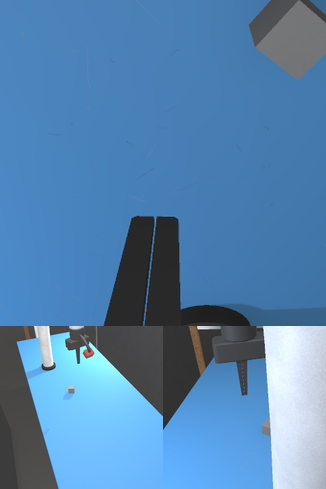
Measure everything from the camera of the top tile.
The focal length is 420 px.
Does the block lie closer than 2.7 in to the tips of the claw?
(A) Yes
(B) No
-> B
